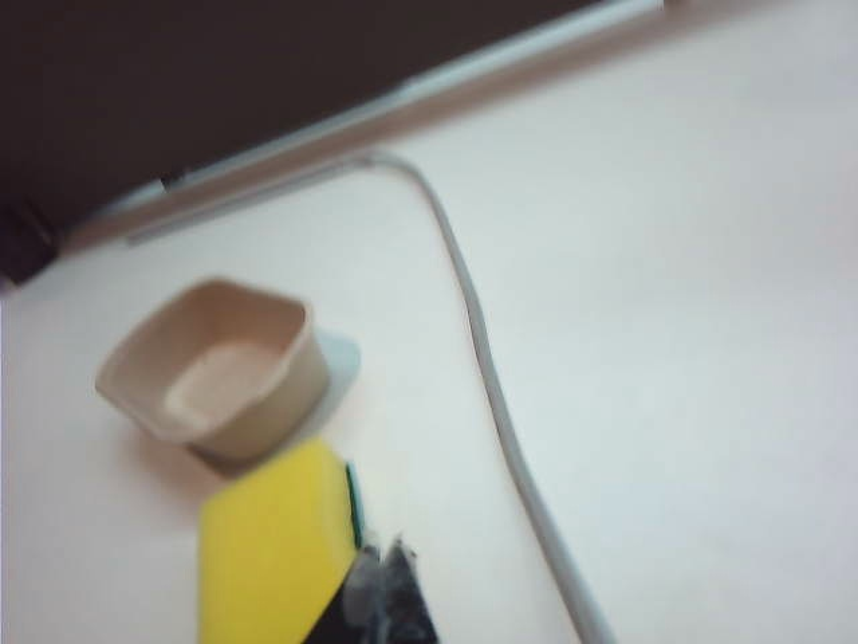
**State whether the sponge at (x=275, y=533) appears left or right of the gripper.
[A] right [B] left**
[B]

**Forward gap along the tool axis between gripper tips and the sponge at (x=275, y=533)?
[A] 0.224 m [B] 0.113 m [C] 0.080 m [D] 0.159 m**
[B]

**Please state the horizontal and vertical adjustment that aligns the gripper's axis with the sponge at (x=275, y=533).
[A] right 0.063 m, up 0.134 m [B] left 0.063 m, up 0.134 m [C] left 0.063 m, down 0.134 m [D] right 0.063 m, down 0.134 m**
[C]

